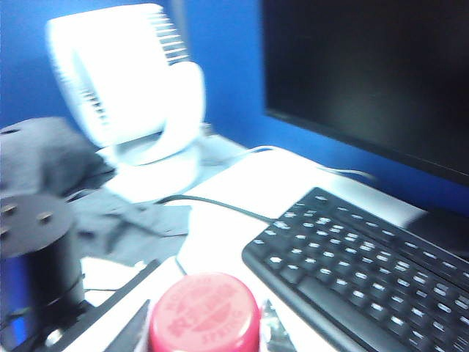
Along the camera's viewing axis, the white fan is 456 mm out.
Moving straight along its axis, the tool tip reaches the level of the grey cloth at pixel (x=49, y=159) after 320 mm.
To reach the white fan, the hand has to go left.
The red cap has a depth from the camera of 92 mm.
The keyboard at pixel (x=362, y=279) lies ahead of the gripper tips, along the gripper axis, by 173 mm.
